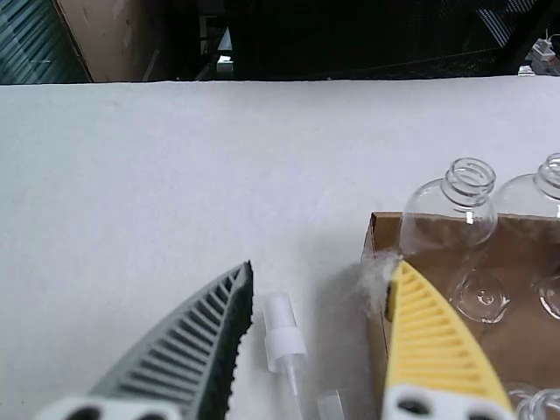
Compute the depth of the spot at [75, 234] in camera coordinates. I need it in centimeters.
26.7cm
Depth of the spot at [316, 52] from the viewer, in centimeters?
54.5cm
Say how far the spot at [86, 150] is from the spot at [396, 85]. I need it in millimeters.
274mm
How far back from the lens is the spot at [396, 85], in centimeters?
36.7cm
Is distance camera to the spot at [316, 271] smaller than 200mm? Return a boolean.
false
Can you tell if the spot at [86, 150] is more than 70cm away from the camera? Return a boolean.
false
